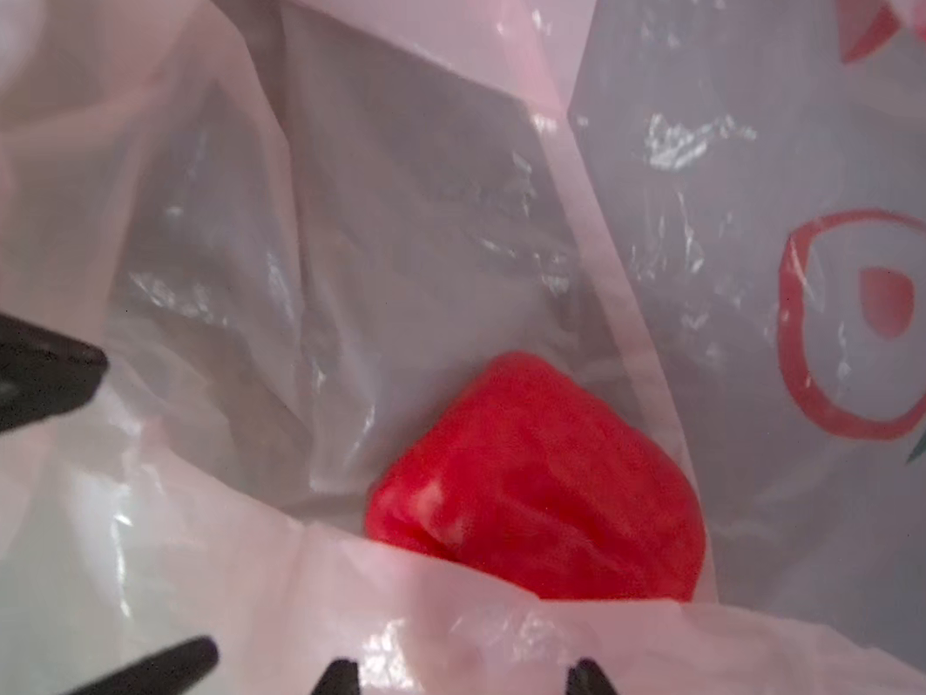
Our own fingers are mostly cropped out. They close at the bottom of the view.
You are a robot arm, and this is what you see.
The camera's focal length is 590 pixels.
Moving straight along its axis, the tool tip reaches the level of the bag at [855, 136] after 11.4 centimetres.
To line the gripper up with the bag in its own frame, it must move 6.4 centimetres up.
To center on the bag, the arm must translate right.
